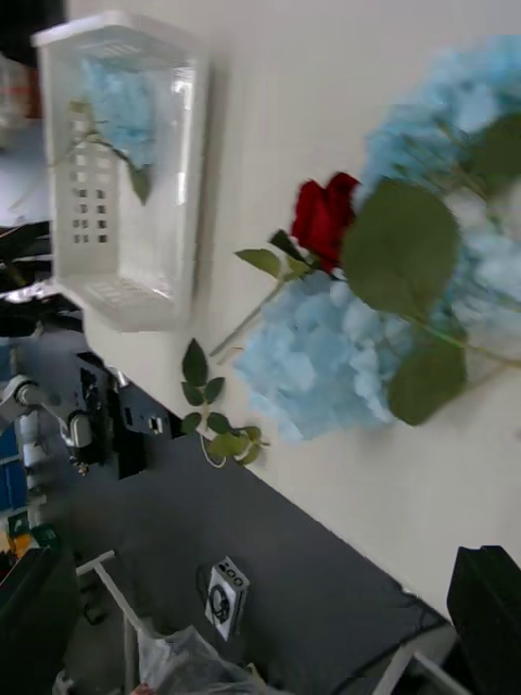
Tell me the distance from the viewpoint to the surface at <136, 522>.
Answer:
Approximately 282.5 centimetres
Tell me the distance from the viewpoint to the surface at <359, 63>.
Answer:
Approximately 38.6 centimetres
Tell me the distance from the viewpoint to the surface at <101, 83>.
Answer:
Approximately 57.2 centimetres
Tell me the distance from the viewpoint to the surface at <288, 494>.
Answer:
Approximately 57.0 centimetres
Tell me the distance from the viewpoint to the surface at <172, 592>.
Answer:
Approximately 263.2 centimetres
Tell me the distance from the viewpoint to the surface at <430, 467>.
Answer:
Approximately 41.0 centimetres
